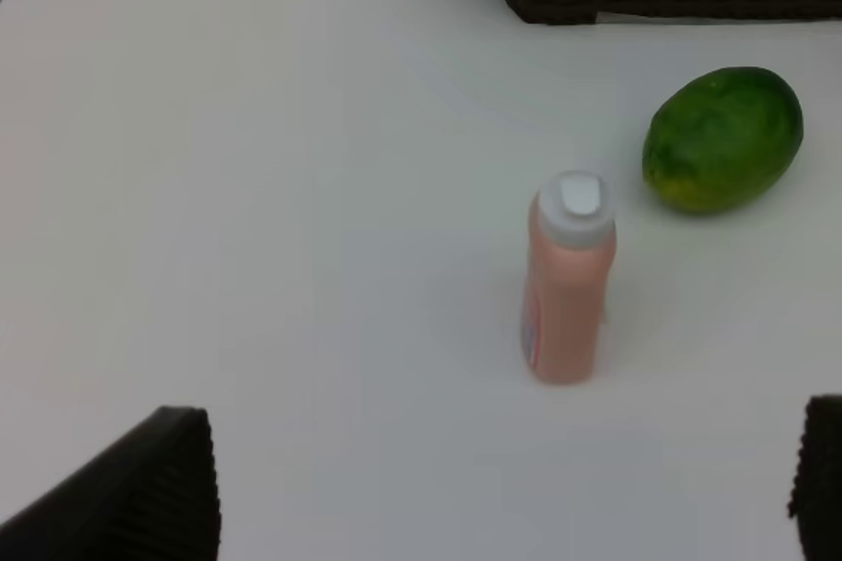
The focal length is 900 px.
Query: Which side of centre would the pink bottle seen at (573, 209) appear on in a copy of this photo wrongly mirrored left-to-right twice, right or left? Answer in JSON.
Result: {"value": "right"}
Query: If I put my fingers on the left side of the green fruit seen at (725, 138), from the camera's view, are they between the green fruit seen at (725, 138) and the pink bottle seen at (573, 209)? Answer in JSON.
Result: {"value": "yes"}
